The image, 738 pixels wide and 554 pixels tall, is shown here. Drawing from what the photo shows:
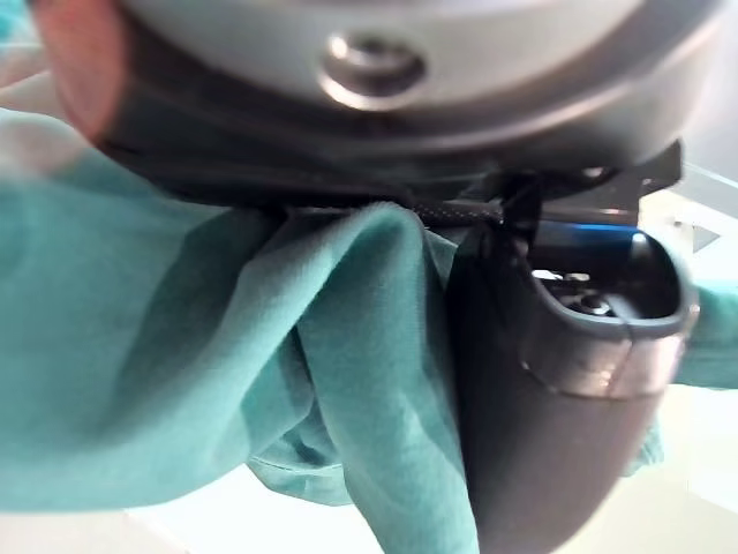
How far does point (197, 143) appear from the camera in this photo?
5.1 cm

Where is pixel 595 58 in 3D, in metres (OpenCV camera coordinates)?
(0.023, -0.025, 0.037)

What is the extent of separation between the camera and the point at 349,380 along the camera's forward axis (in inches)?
2.41

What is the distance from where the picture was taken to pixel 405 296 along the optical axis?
6.2cm

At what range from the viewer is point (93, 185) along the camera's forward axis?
63 millimetres

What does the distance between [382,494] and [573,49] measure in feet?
0.236

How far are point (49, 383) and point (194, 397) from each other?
0.022 metres

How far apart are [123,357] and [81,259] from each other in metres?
0.020

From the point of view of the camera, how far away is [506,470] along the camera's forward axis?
0.060 meters

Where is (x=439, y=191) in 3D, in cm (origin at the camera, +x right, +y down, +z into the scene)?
(1.0, -1.9, 6.2)

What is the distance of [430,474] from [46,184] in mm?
87

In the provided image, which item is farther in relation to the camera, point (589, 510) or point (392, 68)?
point (589, 510)

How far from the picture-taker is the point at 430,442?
6.2 centimetres

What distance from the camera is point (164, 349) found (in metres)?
0.061

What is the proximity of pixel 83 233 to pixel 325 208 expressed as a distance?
1.73 inches

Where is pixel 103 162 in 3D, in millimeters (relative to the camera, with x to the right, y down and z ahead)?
(-52, -25, 63)

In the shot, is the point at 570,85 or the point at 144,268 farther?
the point at 144,268

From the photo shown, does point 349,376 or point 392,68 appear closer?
point 392,68

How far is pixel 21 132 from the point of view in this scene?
0.066 metres

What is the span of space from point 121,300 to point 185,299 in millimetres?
11

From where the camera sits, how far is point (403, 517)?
6.4cm
